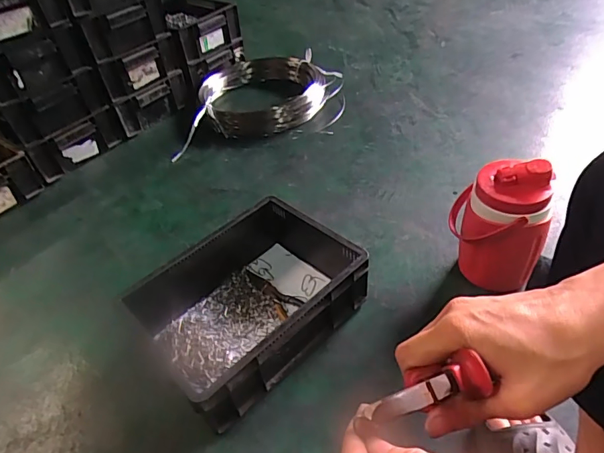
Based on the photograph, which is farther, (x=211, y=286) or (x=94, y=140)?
(x=94, y=140)

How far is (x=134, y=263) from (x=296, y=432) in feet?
1.620

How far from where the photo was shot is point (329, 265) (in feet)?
2.626

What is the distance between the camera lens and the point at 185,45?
51.78 inches

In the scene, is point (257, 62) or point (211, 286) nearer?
point (211, 286)

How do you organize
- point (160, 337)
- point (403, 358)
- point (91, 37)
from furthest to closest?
1. point (91, 37)
2. point (160, 337)
3. point (403, 358)

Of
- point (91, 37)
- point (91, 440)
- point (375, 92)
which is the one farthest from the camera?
point (375, 92)

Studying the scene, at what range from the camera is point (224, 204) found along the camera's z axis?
3.326 ft

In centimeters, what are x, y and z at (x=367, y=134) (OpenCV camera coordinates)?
(17.6, -24.6, 117.1)

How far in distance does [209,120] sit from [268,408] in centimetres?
81.7

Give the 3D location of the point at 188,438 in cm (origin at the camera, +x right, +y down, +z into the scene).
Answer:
(-16.0, 29.9, 61.8)

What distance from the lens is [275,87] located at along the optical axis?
1.420 m

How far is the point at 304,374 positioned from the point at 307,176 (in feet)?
1.702

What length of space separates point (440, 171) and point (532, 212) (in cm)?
42.3

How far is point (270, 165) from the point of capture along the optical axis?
43.50 inches

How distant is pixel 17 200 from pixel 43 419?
2.049ft

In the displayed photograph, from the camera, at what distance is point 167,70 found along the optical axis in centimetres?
130.1

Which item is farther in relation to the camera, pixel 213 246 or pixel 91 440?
pixel 213 246

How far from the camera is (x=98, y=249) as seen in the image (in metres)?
0.950

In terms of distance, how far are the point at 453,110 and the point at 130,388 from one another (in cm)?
101.8

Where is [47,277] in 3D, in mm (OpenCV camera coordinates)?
(-526, 106, 908)

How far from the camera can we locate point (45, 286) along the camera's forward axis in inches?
35.10

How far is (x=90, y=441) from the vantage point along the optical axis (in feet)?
2.081
